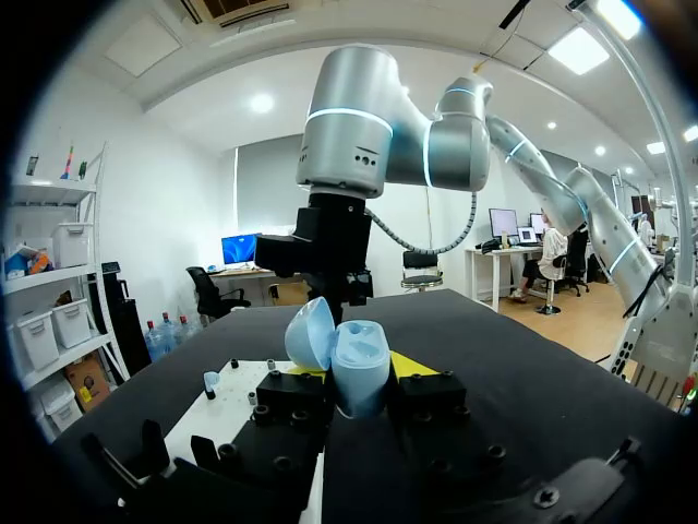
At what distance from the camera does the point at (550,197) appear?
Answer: 0.40 meters
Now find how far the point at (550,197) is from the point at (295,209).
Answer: 2.78 meters
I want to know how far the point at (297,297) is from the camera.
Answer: 1.44 meters
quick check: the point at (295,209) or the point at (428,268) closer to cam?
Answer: the point at (428,268)
